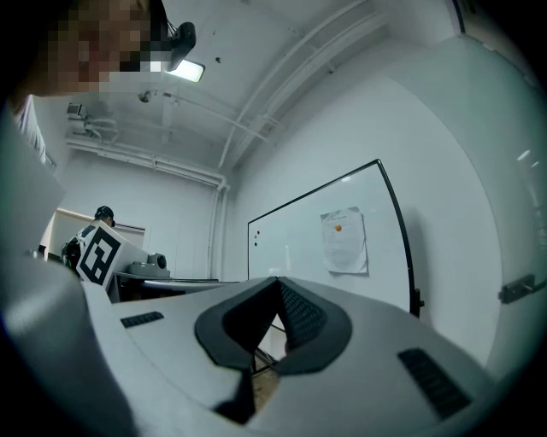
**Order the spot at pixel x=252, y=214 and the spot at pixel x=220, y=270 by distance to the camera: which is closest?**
spot at pixel x=252, y=214

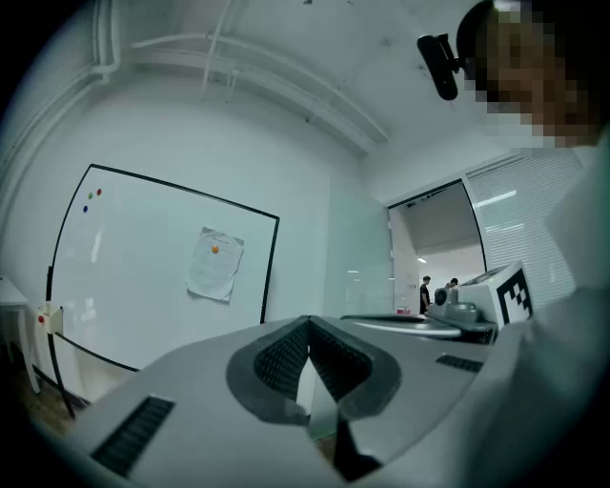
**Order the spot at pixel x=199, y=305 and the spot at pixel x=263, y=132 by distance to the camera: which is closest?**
spot at pixel x=199, y=305

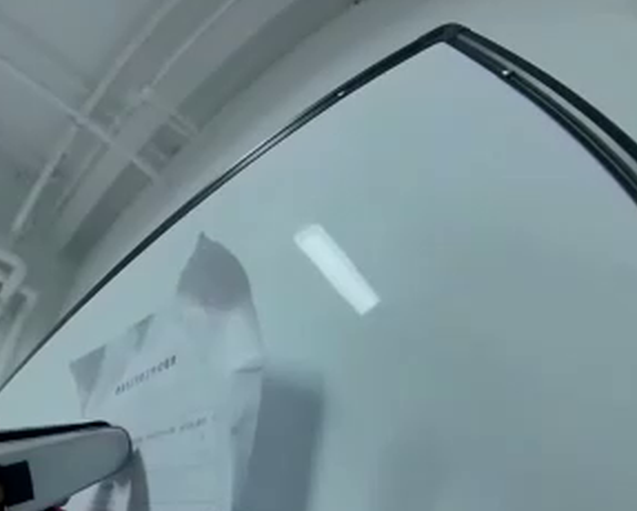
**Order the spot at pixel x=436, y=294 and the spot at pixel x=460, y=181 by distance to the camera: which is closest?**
spot at pixel x=436, y=294

